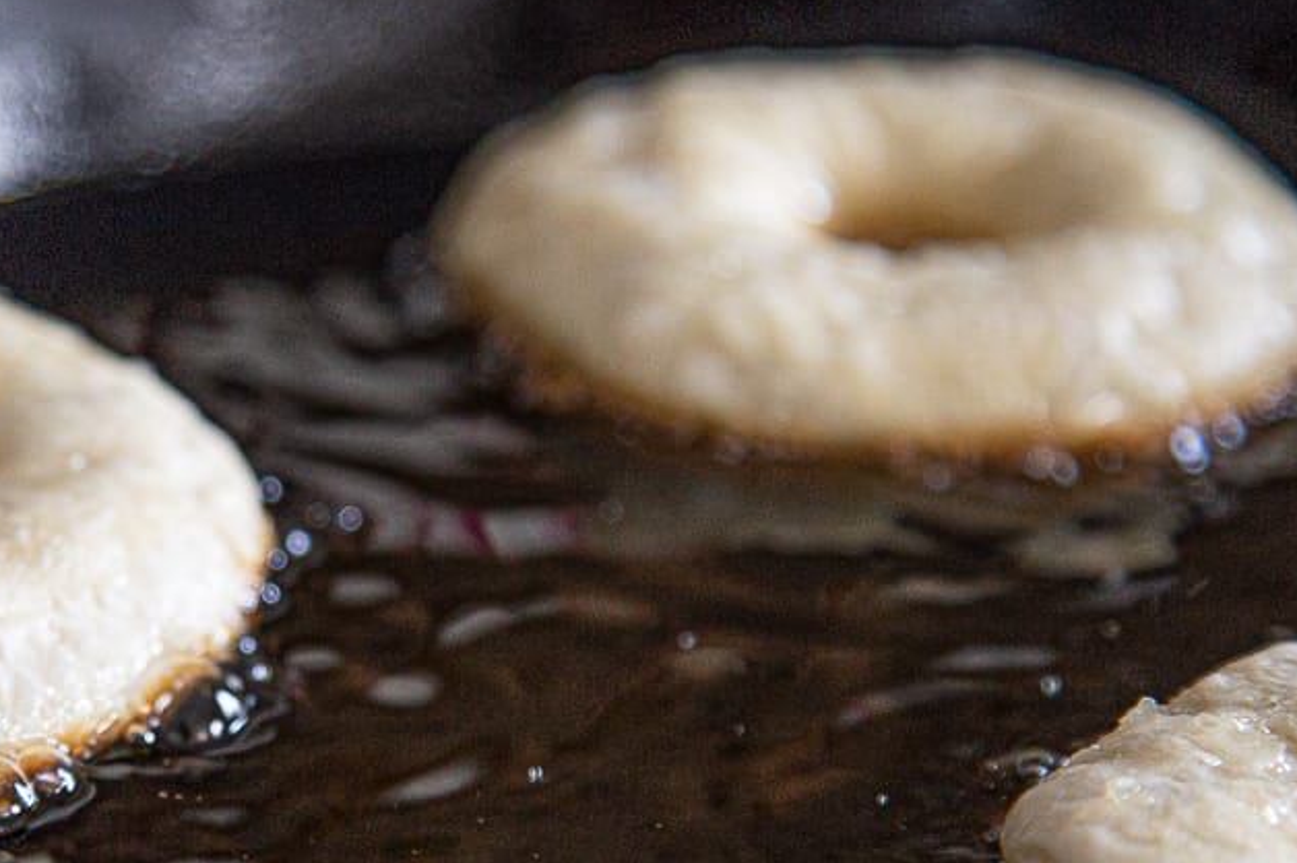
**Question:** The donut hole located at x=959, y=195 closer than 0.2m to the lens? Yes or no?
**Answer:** no

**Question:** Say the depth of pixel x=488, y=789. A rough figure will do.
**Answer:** about 0.30m

